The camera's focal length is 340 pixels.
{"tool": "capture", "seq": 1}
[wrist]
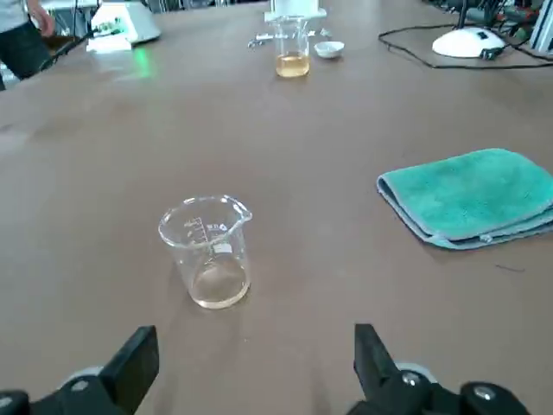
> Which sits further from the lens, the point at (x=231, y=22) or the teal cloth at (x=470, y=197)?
The point at (x=231, y=22) is more distant.
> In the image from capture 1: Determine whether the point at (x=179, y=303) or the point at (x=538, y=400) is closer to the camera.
Looks like the point at (x=538, y=400).
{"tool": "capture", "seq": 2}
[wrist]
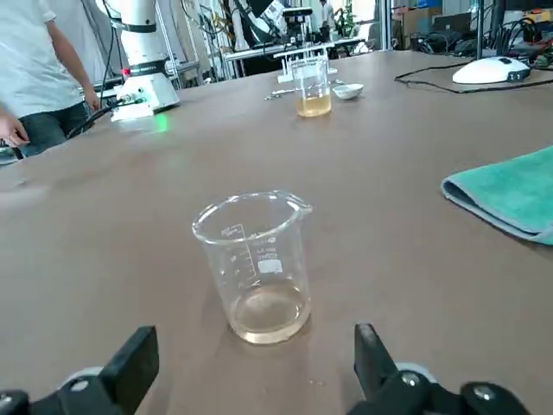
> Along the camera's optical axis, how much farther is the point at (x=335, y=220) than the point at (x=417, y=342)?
I'd say 0.125 m.
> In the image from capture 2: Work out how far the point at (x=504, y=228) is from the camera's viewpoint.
Looks like 0.244 m.
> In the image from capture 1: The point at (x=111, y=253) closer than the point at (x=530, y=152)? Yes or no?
yes
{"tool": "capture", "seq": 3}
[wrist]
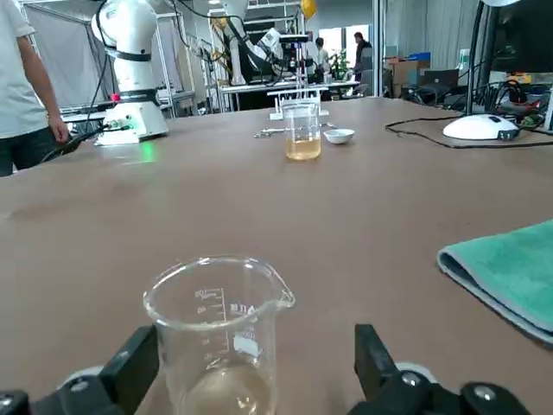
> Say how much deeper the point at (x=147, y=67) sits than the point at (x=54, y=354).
The gap is 0.804 m.
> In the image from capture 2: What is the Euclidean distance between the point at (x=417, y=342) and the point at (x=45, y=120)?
approx 1.632 m
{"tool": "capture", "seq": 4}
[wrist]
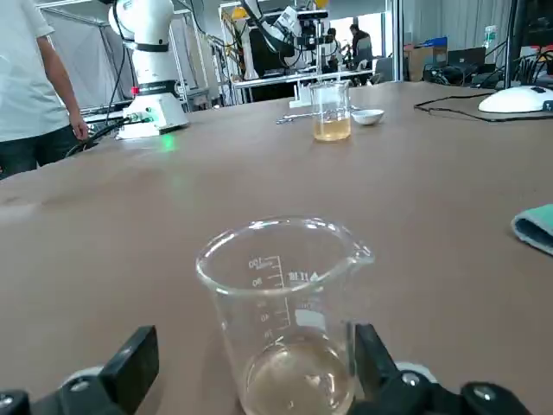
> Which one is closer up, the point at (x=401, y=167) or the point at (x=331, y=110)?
The point at (x=401, y=167) is the nearer one.
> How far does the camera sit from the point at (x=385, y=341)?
It's 0.169 m away.
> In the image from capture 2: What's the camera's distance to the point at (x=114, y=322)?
Looks like 0.229 m.
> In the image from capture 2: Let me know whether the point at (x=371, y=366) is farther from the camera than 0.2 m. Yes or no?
no
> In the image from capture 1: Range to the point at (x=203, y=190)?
Depth: 0.394 m.
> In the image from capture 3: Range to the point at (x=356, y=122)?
Approximately 1.010 m.
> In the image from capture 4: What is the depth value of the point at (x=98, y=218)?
0.394 m from the camera.
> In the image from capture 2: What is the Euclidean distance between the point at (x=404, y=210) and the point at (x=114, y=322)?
Around 0.246 m, point to point.
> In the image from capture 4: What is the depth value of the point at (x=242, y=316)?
About 0.171 m from the camera.
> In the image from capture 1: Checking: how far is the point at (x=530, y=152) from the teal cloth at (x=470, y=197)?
They're about 0.155 m apart.
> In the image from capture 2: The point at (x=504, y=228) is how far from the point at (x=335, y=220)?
About 0.128 m, straight-line.
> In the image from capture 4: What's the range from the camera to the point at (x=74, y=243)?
Approximately 0.338 m.
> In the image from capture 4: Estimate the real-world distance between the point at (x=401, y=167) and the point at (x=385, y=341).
Just about 0.299 m.
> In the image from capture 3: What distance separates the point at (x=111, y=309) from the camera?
0.260 m from the camera.
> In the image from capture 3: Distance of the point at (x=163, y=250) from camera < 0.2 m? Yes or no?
no
